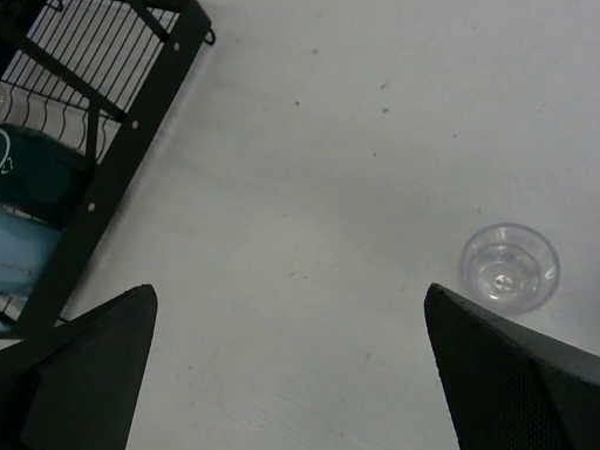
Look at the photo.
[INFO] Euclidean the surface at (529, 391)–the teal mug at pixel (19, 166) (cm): 43.4
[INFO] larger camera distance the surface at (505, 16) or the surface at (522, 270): surface at (505, 16)
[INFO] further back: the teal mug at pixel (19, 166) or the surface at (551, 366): teal mug at pixel (19, 166)
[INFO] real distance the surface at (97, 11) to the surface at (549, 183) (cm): 57.6
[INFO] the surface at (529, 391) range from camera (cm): 8.4
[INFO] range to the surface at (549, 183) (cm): 38.4
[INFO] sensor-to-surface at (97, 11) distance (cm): 60.1
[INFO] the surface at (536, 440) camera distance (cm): 8.1
